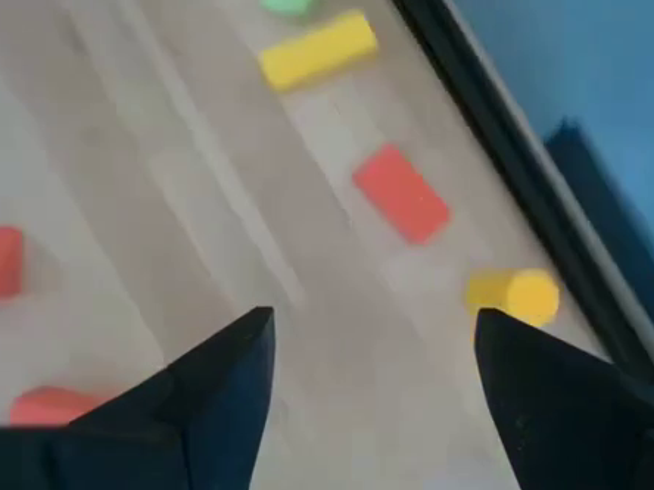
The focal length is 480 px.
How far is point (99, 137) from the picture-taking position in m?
0.295

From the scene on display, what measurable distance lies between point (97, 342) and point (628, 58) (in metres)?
1.396

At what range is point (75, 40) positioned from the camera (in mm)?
297

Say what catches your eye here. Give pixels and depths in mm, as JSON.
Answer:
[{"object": "red block", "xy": [402, 194], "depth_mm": 296}]

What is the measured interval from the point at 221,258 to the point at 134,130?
9.6cm

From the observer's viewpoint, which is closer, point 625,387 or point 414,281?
point 625,387

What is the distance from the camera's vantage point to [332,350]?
0.299 m

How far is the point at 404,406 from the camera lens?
30.1 centimetres

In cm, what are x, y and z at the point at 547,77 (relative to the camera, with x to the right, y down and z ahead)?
(54.4, -41.5, 118.2)

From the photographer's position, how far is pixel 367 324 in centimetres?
30.2

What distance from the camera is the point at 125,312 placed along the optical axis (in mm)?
290

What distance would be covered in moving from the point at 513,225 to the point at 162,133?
0.762ft

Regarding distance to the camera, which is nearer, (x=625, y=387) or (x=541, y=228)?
(x=625, y=387)

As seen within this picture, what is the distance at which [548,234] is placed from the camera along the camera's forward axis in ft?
1.008

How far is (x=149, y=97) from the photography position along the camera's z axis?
29.9cm

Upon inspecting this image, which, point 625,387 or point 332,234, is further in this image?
point 332,234

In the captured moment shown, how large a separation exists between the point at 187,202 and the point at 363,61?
14.5 centimetres

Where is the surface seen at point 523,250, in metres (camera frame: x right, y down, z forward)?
(0.129, 0.004, 0.313)
